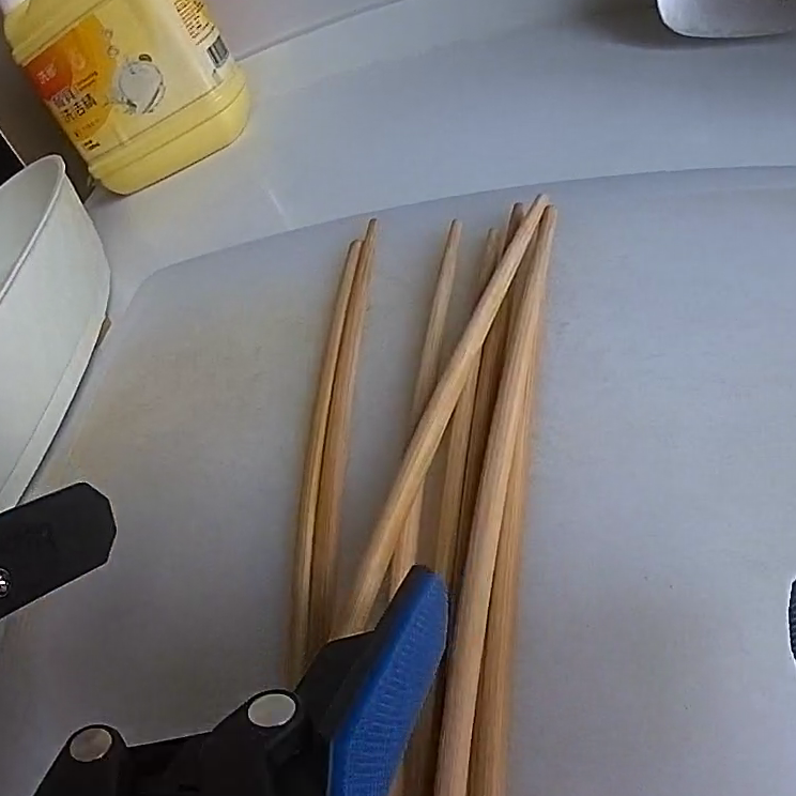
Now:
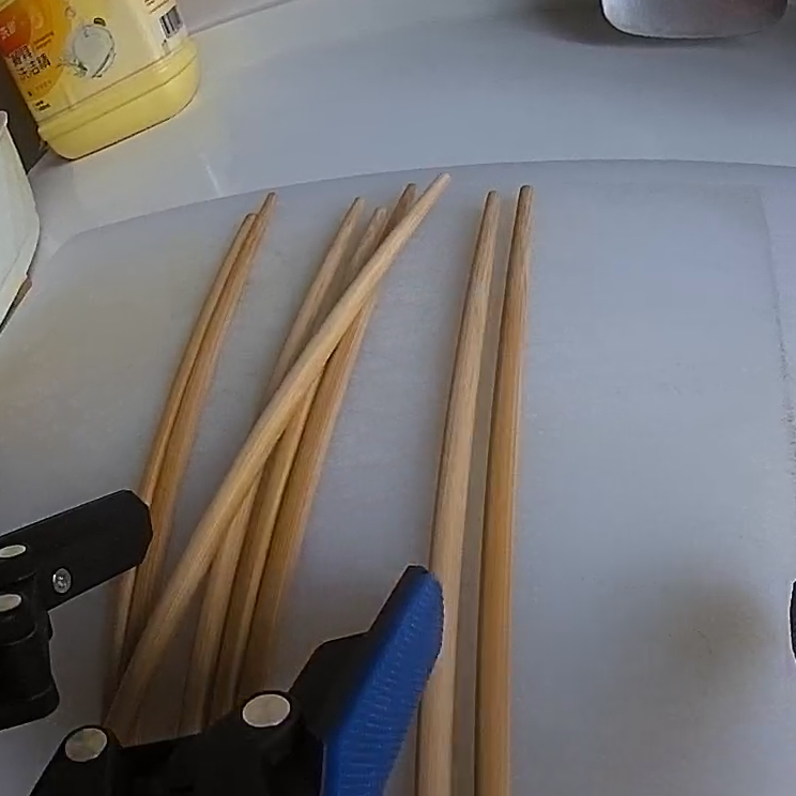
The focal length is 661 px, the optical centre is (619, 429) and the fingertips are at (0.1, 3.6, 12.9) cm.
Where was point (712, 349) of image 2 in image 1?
out of view
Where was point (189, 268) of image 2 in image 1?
[291, 299]
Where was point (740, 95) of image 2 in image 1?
out of view
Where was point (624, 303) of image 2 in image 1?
[740, 308]
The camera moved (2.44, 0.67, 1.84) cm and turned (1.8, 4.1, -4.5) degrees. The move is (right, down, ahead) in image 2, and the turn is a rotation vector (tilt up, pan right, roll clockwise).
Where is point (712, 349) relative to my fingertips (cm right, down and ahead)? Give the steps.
Same point in image 1: out of view, so can't triangulate
Estimated depth: about 16.8 cm
Right of the camera = (x - centre x) * depth / focal length = (712 - 619) * 16.8 / 661 = 2.4 cm
Down from the camera = (y - centre y) * depth / focal length = (349 - 429) * 16.8 / 661 = -2.0 cm
From the fingertips = (right, down, depth) - fingertips = (2.4, -2.0, 16.8) - (0.1, 3.6, 12.9) = (2.3, -5.6, 3.9) cm
Between the fingers? no
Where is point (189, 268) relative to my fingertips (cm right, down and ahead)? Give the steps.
Same point in image 1: (291, 299)
Lens distortion: too large to triangulate
Estimated depth: about 20.6 cm
Right of the camera: about -16.3 cm
Down from the camera: about -6.1 cm
From the fingertips = (right, down, depth) - fingertips = (-16.3, -6.1, 20.6) - (0.1, 3.6, 12.9) = (-16.4, -9.7, 7.7) cm
Between the fingers? no
